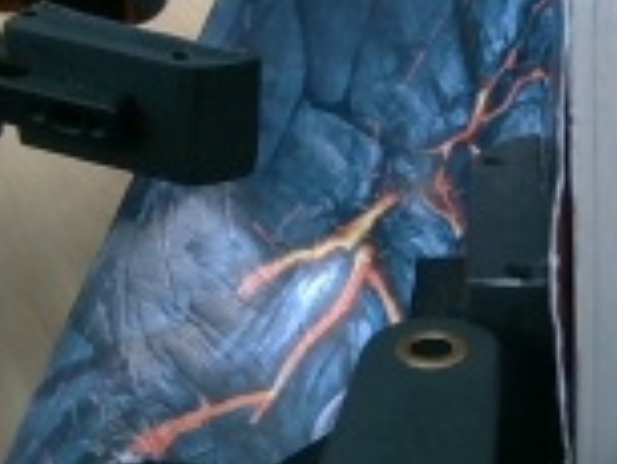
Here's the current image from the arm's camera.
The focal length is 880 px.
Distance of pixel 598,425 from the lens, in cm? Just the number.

7.5

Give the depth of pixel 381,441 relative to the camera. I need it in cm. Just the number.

6.2

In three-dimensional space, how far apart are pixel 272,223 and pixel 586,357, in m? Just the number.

0.105

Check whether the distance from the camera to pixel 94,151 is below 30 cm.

Yep

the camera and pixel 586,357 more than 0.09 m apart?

Nope

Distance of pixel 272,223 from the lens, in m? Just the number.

0.172

